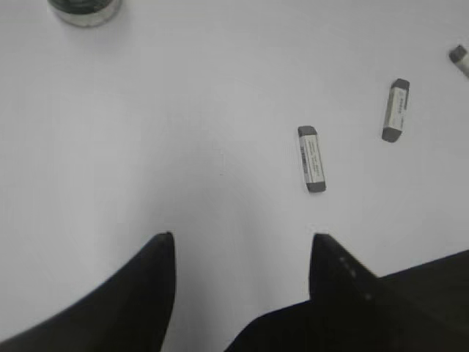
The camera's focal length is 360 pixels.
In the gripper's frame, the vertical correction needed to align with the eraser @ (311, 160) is 44 mm down.
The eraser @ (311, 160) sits 339 mm from the camera.
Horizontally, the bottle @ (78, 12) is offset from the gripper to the left.
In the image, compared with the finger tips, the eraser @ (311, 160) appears higher.
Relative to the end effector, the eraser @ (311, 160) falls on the right.
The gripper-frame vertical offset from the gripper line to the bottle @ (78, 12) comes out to 84 mm up.
